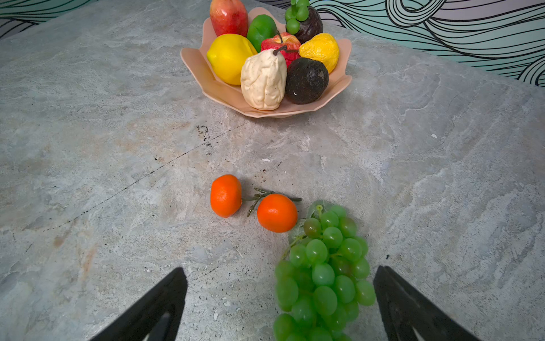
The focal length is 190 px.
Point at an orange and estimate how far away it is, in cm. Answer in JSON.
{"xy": [226, 193], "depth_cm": 19.5}
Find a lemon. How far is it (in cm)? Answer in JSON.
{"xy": [228, 53], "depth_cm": 26.7}
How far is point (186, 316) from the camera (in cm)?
17.5
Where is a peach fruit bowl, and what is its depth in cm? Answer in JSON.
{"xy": [211, 82], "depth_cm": 28.1}
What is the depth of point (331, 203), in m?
0.231
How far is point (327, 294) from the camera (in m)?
0.141
